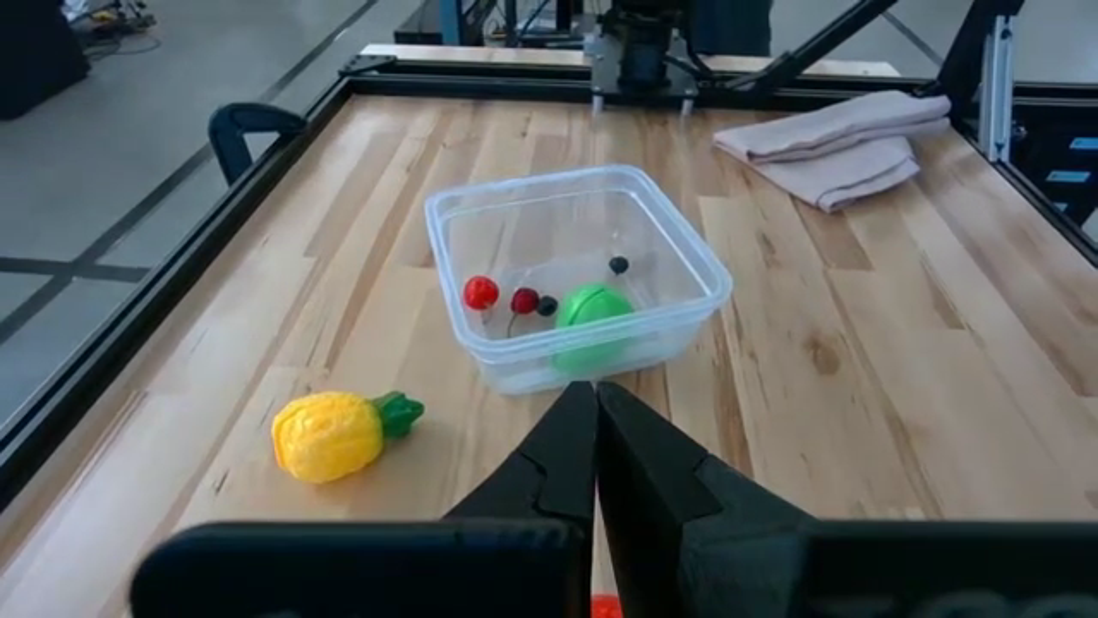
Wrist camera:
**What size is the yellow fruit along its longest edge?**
77 mm.

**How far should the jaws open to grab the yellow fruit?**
43 mm.

